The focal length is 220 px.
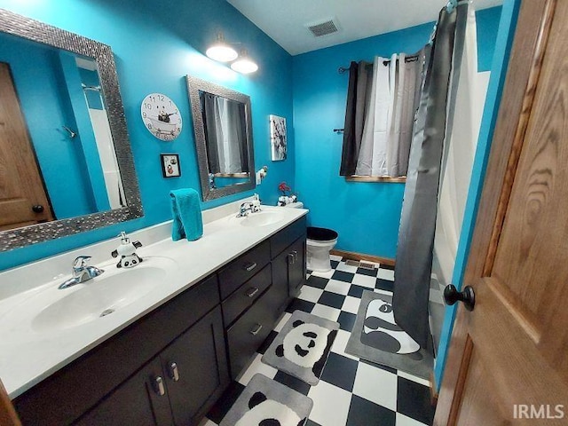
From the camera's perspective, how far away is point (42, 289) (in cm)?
85

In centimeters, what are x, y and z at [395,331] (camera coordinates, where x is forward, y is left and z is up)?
(157, -80, -85)

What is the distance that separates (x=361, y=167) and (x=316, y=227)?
2.76 feet

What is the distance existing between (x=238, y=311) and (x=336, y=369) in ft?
2.36

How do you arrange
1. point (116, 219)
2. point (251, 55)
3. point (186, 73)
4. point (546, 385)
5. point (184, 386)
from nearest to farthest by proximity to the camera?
1. point (546, 385)
2. point (184, 386)
3. point (116, 219)
4. point (186, 73)
5. point (251, 55)

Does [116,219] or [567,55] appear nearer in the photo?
[567,55]

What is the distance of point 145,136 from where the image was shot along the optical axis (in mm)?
1176

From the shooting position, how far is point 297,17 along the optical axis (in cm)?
174

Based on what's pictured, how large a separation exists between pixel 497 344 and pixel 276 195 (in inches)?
80.6

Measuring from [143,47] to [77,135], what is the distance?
1.90 ft

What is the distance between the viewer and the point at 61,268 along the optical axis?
0.91 metres

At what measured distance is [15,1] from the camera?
0.77 meters

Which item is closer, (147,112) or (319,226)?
(147,112)

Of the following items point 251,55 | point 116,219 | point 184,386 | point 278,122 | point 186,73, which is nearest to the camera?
point 184,386

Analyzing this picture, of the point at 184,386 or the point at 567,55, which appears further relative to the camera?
the point at 184,386

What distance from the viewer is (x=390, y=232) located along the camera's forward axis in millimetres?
2383

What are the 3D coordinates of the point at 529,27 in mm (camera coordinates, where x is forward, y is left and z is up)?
(468, -525, 398)

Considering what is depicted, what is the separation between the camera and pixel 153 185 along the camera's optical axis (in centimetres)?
123

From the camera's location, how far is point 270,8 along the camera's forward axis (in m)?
1.64

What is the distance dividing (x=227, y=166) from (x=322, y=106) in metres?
1.36

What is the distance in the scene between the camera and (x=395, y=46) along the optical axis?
2.01 metres

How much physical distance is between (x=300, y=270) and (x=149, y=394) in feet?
4.31

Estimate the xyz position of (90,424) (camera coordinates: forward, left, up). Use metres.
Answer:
(0.59, 0.53, -0.57)
